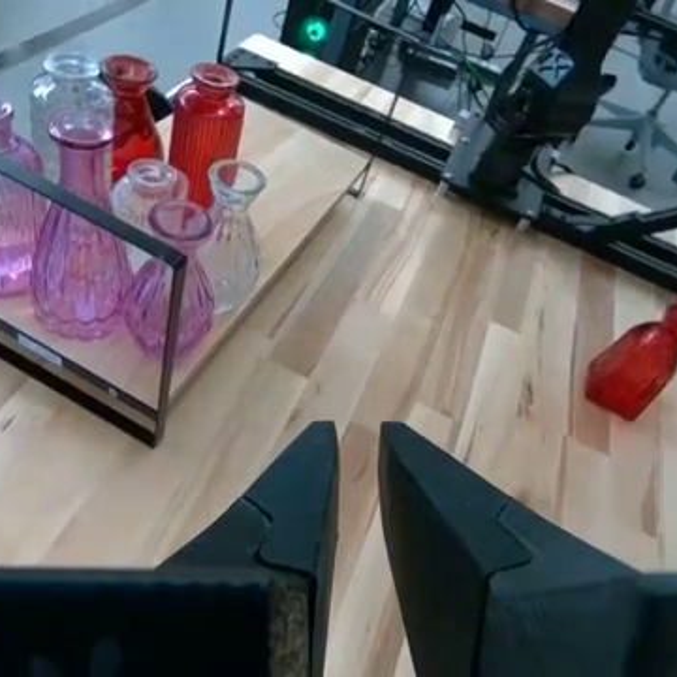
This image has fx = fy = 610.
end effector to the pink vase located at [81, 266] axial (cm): 28.1
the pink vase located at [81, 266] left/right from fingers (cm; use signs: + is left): 15.5
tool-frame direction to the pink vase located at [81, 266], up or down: down
